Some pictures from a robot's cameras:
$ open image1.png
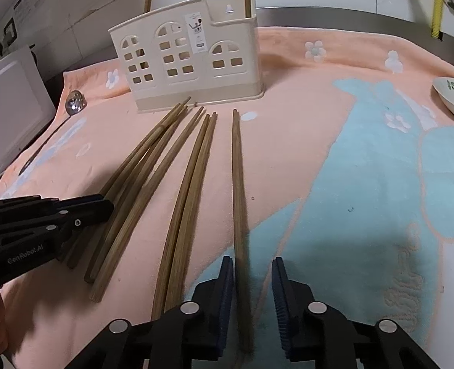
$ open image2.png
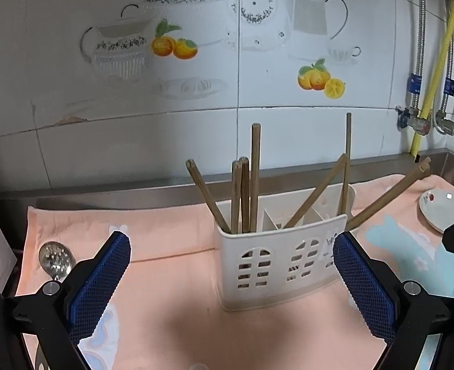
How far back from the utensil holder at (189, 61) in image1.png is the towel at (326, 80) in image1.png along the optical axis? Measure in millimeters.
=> 50 mm.
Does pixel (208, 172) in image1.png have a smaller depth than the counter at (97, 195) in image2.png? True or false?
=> True.
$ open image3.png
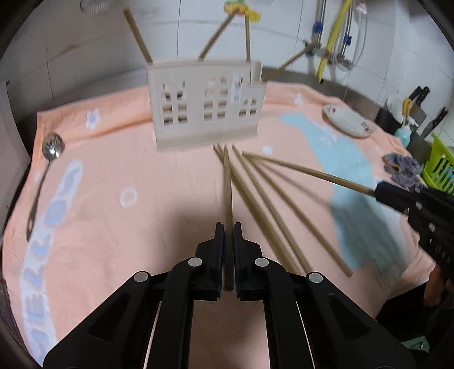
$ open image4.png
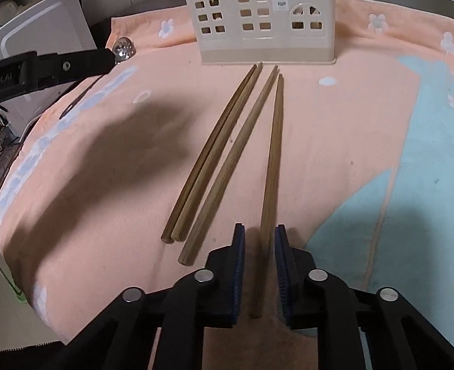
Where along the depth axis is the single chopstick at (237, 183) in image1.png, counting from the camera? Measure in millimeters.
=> 177 mm.
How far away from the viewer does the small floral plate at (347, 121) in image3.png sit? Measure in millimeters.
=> 467 mm.
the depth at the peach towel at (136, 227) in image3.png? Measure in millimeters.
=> 172 mm.
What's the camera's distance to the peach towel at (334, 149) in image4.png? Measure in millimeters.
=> 164 mm.
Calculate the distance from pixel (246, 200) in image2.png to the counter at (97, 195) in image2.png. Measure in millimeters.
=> 270 mm.
